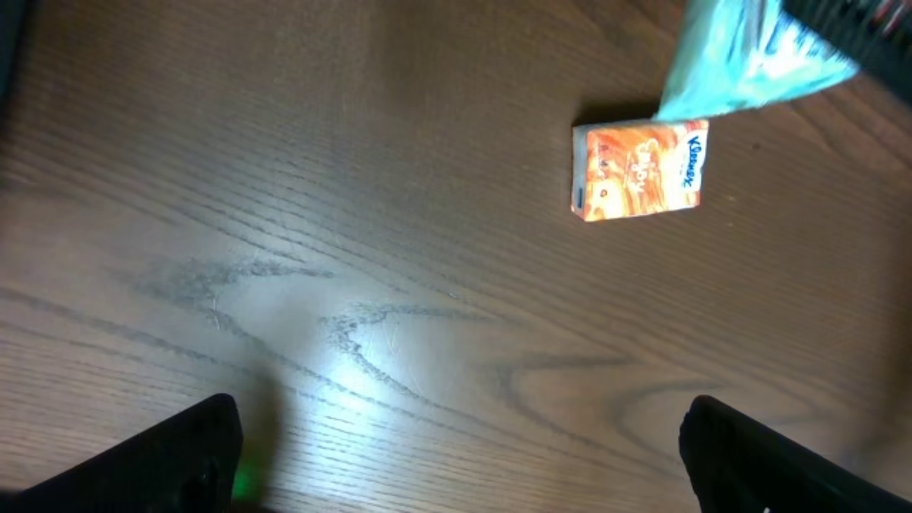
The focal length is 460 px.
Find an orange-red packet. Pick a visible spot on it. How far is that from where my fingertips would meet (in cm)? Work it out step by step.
Where the fingertips would meet: at (454, 421), depth ≈ 9.5 cm
Orange-red packet: at (637, 158), depth ≈ 25.8 cm
Ahead = object depth - fingertip depth = 25.8 - 9.5 = 16.3 cm
Right of the fingertips ≈ 10.1 cm
Down from the fingertips ≈ -8.9 cm
Distance = sqrt(ahead^2 + right^2 + down^2) = sqrt(16.3^2 + 10.1^2 + (-8.9)^2) = 21.1 cm
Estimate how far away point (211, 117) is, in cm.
24.3
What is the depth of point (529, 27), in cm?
25.4
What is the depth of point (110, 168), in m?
0.243
